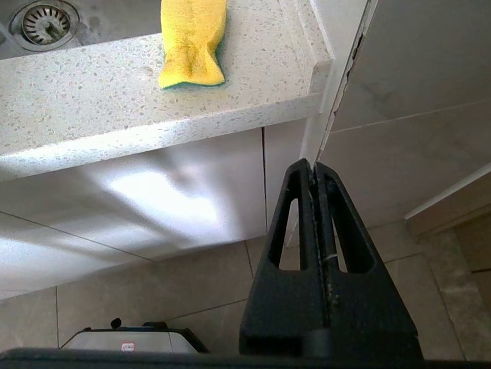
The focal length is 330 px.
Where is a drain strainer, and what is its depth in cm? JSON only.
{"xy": [43, 22], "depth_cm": 63.2}
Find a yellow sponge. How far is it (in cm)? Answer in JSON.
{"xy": [193, 18], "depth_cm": 30.6}
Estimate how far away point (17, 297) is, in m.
1.110
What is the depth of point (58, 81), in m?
0.308
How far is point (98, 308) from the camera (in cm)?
110.0
